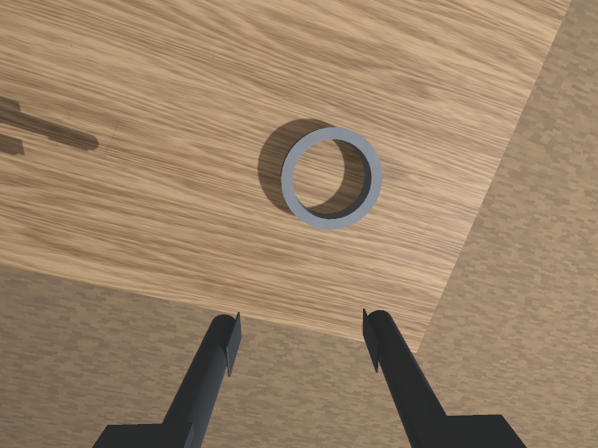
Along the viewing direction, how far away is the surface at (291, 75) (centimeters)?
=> ~29.9cm.
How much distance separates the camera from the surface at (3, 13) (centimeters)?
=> ~26.7cm.
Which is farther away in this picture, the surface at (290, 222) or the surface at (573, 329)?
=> The surface at (573, 329).
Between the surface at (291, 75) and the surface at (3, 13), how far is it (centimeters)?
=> ~24.4cm.
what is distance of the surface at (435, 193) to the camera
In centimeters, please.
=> ~34.1cm.
